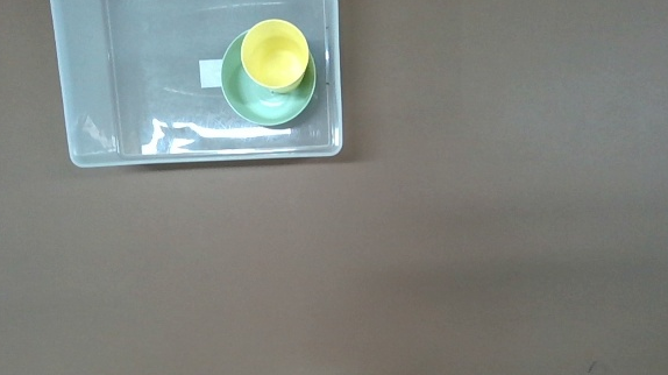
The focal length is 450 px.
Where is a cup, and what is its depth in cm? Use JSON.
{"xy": [274, 46], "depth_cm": 53.0}
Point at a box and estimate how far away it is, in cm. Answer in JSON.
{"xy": [147, 25], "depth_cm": 59.2}
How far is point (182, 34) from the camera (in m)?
0.593
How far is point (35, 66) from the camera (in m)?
0.603
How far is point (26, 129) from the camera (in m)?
0.616
